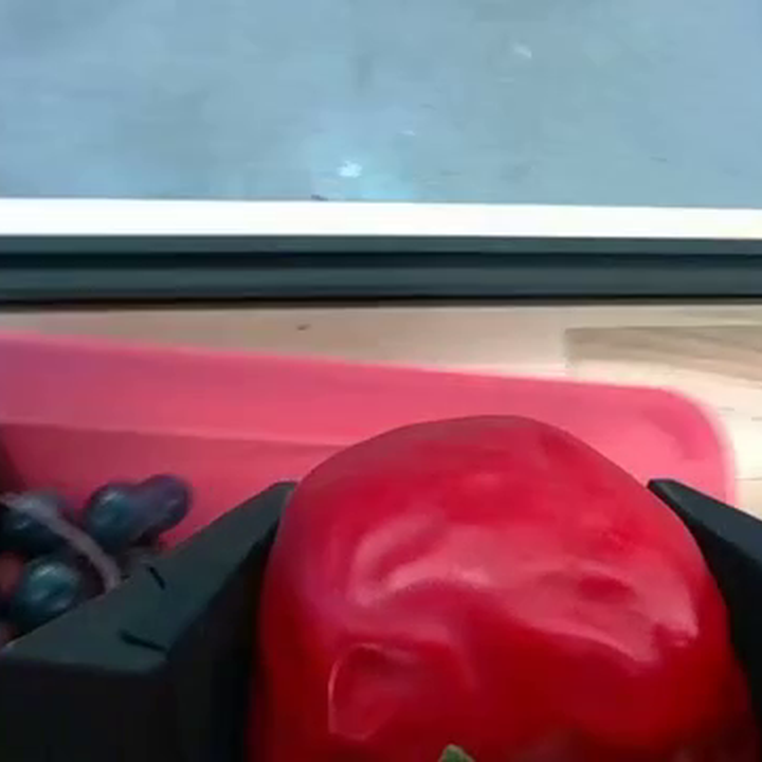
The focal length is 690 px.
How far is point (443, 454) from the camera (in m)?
0.083
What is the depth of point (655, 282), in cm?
25.0
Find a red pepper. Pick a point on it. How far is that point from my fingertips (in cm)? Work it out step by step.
Where the fingertips would meet: at (482, 507), depth ~ 11.0 cm
Red pepper: at (494, 614), depth ~ 6.7 cm
Forward = object depth - fingertip depth = 6.7 - 11.0 = -4.3 cm
Right of the fingertips ~ -0.3 cm
Down from the fingertips ~ 0.3 cm
Distance = sqrt(forward**2 + right**2 + down**2) = sqrt((-4.3)**2 + (-0.3)**2 + 0.3**2) = 4.3 cm
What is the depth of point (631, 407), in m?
0.192
